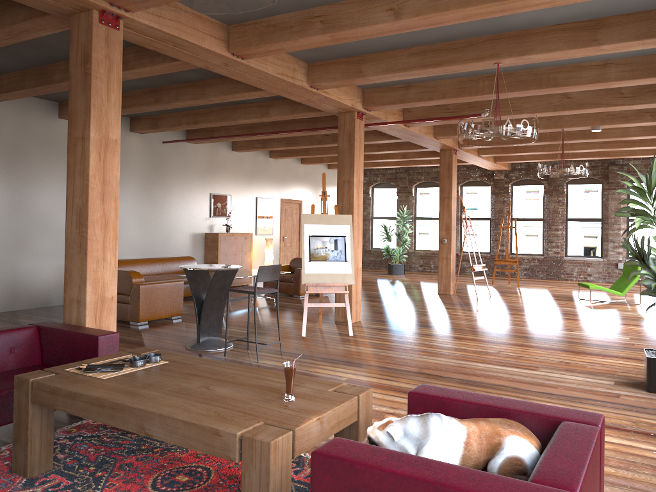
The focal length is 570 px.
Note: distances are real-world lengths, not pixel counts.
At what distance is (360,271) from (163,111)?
182 inches

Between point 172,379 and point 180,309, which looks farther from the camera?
point 180,309

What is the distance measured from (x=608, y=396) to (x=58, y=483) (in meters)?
4.21

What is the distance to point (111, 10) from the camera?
4.50 m

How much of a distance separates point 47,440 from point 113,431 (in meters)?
0.65

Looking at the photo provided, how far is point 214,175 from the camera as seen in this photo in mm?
12767

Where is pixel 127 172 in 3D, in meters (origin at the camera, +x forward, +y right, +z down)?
(10.69, -3.78, -0.90)

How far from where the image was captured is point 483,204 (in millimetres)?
16708

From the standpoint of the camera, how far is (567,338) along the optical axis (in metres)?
7.38

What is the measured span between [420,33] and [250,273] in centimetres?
538

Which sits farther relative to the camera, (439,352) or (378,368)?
(439,352)

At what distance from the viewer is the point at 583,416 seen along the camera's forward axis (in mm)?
2453

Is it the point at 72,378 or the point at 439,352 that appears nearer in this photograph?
the point at 72,378

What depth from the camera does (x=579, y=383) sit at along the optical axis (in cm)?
521

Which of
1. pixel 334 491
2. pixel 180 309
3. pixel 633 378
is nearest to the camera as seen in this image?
pixel 334 491

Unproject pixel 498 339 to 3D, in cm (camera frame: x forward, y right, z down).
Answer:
(721, 217, 153)

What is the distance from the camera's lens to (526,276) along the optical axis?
15.9 m

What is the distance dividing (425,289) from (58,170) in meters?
7.99

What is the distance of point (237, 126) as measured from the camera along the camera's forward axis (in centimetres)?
1126

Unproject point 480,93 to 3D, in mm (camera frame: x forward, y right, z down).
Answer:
(7320, 1971, -1632)

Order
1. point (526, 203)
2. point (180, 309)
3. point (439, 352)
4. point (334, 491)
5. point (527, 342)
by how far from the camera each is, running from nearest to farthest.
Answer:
1. point (334, 491)
2. point (439, 352)
3. point (527, 342)
4. point (180, 309)
5. point (526, 203)

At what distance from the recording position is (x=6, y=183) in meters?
8.73

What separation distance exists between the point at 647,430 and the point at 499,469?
2452 mm
